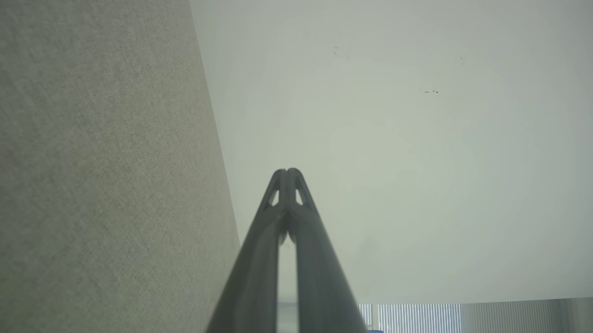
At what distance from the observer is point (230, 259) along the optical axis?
468 mm

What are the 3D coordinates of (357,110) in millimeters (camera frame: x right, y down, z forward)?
(171, -129, 614)

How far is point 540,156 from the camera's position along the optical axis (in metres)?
0.659

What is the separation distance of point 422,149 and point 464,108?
0.495 ft

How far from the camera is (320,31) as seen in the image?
1.673 ft

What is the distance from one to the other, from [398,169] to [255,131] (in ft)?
1.500

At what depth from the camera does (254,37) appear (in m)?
0.514

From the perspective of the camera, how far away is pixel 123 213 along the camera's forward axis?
182 millimetres

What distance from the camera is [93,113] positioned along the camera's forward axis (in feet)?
0.507

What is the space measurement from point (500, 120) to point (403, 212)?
407mm

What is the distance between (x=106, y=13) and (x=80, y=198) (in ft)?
0.449

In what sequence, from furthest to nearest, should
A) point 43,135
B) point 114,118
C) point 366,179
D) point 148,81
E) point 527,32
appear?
point 366,179 → point 527,32 → point 148,81 → point 114,118 → point 43,135

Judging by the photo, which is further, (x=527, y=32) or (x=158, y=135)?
(x=527, y=32)

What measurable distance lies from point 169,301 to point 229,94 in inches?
18.45

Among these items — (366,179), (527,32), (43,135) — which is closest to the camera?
(43,135)

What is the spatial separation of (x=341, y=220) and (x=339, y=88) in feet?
1.620

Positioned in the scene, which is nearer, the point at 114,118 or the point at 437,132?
the point at 114,118

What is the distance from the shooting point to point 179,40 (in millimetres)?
282

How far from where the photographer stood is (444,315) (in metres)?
0.964

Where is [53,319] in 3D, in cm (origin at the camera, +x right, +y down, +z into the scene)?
(-14.6, 9.8, 12.6)

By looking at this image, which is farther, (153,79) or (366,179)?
(366,179)

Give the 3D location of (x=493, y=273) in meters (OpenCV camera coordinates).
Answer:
(0.799, 0.463, 0.871)

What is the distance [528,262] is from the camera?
32.87 inches
